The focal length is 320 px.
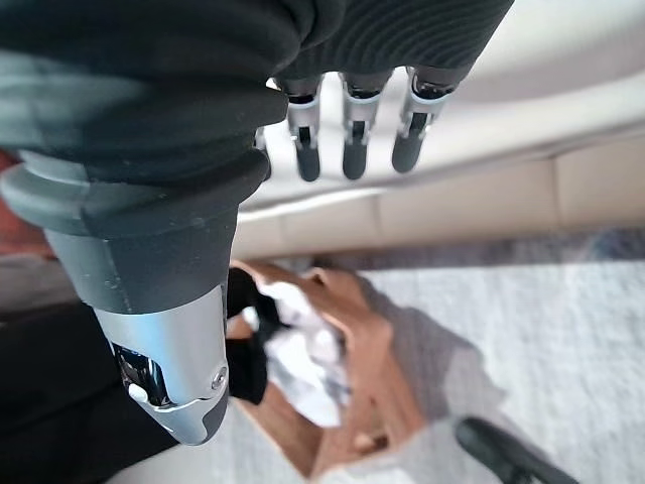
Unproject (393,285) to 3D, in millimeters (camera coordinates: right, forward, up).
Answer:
(196, 747, -74)

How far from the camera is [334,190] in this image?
52.5 centimetres

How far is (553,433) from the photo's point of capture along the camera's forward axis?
543 mm

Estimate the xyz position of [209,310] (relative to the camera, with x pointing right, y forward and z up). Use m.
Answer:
(-0.024, 0.076, -0.013)

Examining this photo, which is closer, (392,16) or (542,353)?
(392,16)

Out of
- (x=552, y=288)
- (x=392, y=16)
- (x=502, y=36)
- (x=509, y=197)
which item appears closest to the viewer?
(x=392, y=16)

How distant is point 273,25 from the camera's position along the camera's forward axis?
2.14 inches

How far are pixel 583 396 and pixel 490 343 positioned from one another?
0.494 ft

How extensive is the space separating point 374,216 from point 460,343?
33.4 cm

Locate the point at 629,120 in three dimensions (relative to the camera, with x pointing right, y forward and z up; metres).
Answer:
(0.285, 0.284, 0.119)

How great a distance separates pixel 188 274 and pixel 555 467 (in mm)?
742

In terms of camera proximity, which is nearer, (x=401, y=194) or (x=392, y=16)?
(x=392, y=16)

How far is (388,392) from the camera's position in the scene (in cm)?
67.3

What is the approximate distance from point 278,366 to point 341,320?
0.440 ft

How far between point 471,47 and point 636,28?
274 millimetres

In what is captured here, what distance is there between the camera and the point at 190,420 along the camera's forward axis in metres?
0.09

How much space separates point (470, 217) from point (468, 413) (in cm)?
42.8

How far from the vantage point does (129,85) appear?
4.4cm

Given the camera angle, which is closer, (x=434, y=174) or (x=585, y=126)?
(x=585, y=126)

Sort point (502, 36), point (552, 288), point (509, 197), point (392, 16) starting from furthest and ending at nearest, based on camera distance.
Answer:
1. point (552, 288)
2. point (509, 197)
3. point (502, 36)
4. point (392, 16)

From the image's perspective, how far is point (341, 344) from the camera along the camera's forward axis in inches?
21.35

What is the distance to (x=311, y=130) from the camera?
0.500ft

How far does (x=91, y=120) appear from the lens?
4.4 centimetres
